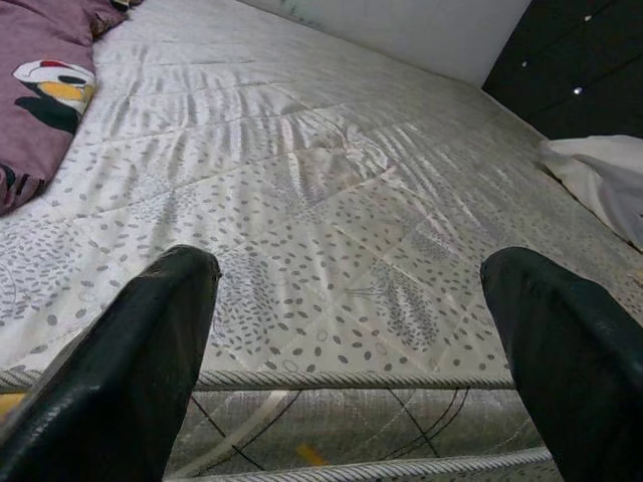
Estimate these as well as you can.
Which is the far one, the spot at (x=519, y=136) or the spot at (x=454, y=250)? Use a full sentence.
Given the spot at (x=519, y=136) and the spot at (x=454, y=250), the farther one from the lens is the spot at (x=519, y=136).
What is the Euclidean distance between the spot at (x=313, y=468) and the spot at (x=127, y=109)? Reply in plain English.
Straight-line distance, the spot at (x=313, y=468) to the spot at (x=127, y=109): 43.1 centimetres.
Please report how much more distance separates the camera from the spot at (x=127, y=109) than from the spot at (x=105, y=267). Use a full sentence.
The depth offset of the spot at (x=127, y=109) relative to the spot at (x=105, y=267) is 18.9 centimetres.
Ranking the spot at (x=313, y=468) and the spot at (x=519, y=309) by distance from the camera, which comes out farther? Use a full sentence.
Between the spot at (x=519, y=309) and the spot at (x=313, y=468), the one that lies farther from the camera is the spot at (x=313, y=468).
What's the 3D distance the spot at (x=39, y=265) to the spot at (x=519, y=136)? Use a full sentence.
Between the spot at (x=39, y=265) and the spot at (x=519, y=136), the distance is 124.5 centimetres.
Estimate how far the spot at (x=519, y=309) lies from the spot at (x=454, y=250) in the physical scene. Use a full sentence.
A straight line from the spot at (x=454, y=250) to the spot at (x=519, y=309) would be 41.5 centimetres long.
